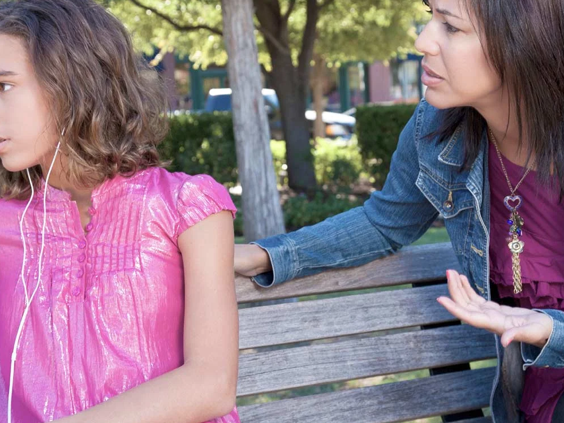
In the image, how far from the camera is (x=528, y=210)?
2.40m

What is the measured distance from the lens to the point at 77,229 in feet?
7.02

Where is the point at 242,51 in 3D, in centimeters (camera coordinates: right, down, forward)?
(-25, -100, 602)

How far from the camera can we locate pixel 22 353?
2.08m

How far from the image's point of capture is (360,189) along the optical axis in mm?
11633

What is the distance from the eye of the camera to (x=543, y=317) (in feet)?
6.93

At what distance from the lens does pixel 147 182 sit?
2.14 meters

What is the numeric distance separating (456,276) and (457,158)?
48 cm

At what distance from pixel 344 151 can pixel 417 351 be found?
10076mm

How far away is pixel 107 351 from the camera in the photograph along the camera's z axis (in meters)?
2.02

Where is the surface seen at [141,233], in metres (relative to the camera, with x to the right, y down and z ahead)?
(-0.30, 0.05, 2.07)

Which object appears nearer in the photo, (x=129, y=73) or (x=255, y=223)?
(x=129, y=73)

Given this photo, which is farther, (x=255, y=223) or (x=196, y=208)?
(x=255, y=223)

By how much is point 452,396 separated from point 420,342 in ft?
0.59

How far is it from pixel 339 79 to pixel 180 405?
32764 mm

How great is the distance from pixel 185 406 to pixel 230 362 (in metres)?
0.14

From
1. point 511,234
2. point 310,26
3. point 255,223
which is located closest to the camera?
point 511,234

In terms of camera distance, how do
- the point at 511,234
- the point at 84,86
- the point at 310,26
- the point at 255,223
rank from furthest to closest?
the point at 310,26
the point at 255,223
the point at 511,234
the point at 84,86

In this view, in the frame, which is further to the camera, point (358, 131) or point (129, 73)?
point (358, 131)

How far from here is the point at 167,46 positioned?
1500 centimetres

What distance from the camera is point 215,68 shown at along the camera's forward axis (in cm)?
3312

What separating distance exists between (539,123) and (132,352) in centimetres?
105

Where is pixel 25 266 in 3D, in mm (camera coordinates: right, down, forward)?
(-568, 122, 2149)
